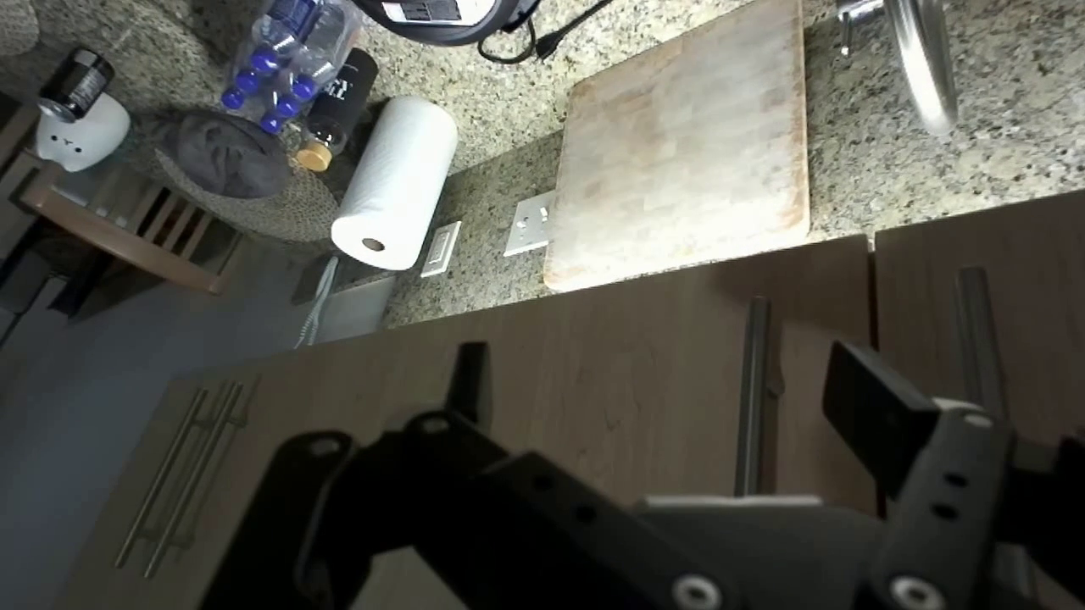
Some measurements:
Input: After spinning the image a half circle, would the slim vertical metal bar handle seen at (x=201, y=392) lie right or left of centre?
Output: Right.
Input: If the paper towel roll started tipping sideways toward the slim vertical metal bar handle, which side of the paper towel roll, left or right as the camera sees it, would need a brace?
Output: Left.
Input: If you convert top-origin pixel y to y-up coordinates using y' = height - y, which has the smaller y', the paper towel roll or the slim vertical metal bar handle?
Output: The slim vertical metal bar handle.
